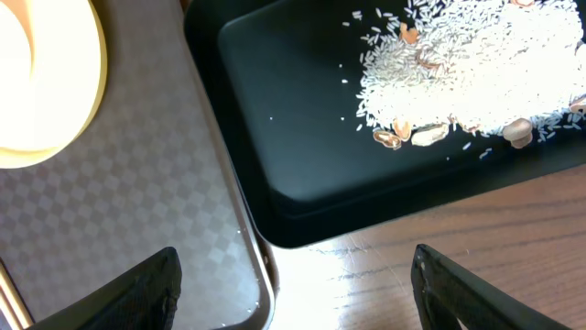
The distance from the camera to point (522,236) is 235 millimeters.
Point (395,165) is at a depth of 234 millimeters.
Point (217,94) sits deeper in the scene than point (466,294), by 161 millimeters.
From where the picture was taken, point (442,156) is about 229 millimeters away.
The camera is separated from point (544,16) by 205 millimeters.
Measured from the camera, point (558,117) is 215 millimeters away.
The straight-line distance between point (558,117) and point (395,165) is 121 millimeters.
